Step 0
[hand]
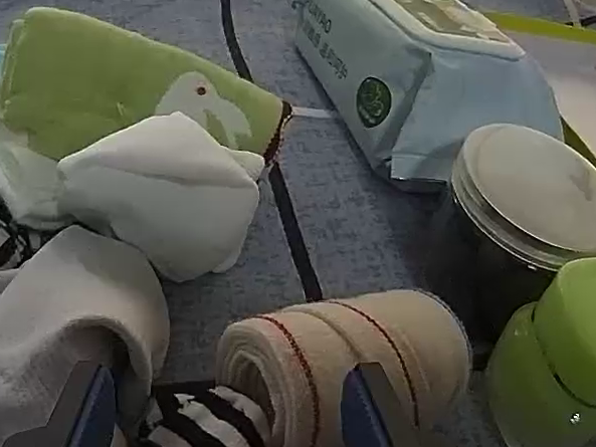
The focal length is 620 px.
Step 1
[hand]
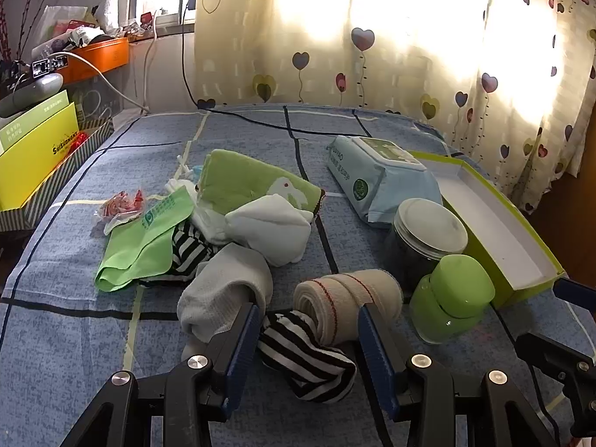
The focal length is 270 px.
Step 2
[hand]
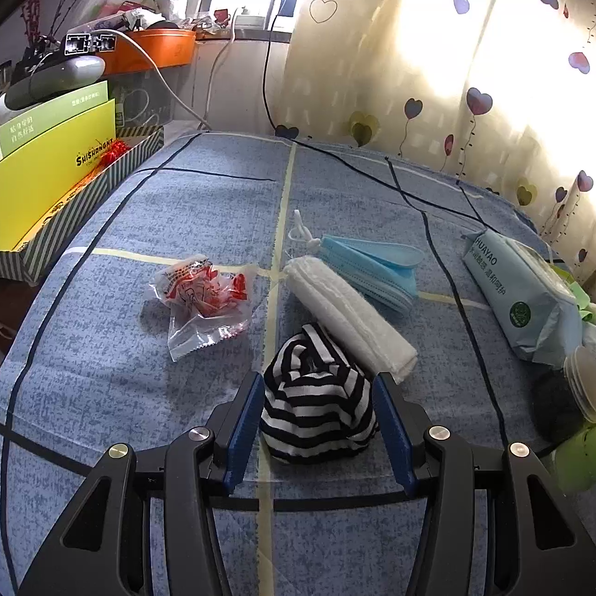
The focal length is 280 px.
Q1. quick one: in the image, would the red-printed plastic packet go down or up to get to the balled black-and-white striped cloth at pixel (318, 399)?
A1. down

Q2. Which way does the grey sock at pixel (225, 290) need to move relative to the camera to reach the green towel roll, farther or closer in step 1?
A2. farther

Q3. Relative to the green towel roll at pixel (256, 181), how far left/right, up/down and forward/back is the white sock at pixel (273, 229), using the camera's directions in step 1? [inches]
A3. right by 0.8, then down by 1.7, then back by 1.4

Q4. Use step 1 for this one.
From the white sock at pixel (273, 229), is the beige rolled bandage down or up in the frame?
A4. down

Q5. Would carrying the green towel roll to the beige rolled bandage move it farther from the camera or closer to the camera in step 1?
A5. closer

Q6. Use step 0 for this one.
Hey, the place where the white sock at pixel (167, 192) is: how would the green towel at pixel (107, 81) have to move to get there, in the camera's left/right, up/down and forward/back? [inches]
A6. right by 1.0, then down by 1.7, then back by 1.3

